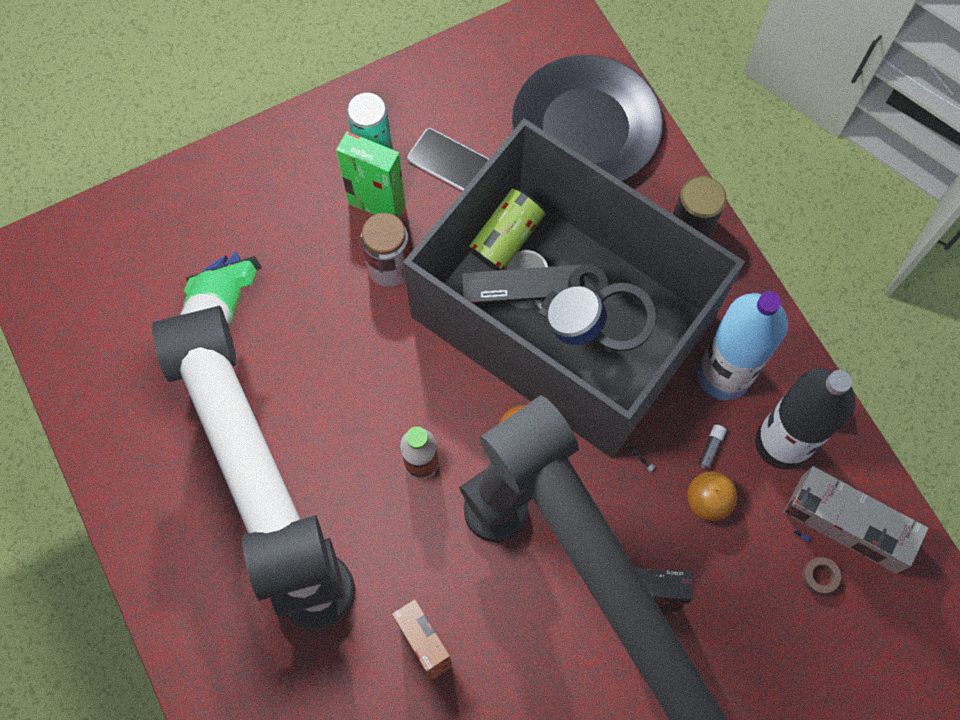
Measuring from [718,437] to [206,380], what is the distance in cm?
79.0

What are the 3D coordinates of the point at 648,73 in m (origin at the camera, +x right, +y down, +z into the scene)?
(0.448, -0.762, 3.133)

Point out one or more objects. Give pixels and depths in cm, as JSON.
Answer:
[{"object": "bottle", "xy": [419, 453], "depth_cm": 172.1}, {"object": "can", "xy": [369, 118], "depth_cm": 191.1}]

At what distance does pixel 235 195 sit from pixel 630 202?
68.1cm

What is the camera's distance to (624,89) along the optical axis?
6.753ft

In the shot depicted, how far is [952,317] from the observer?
290.6 cm

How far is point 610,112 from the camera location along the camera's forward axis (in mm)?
2051

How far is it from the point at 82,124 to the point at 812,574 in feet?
7.301

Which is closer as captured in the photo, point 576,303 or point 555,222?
point 576,303

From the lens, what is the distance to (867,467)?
1847mm

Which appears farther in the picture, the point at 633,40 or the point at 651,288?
the point at 633,40

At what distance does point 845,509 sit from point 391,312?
2.535 ft

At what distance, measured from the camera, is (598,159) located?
2021 millimetres

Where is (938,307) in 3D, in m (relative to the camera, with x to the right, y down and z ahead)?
(1.135, -0.130, 2.914)

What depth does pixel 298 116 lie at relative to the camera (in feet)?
6.730

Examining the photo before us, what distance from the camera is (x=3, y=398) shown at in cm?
283.0

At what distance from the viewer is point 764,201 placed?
3.009m
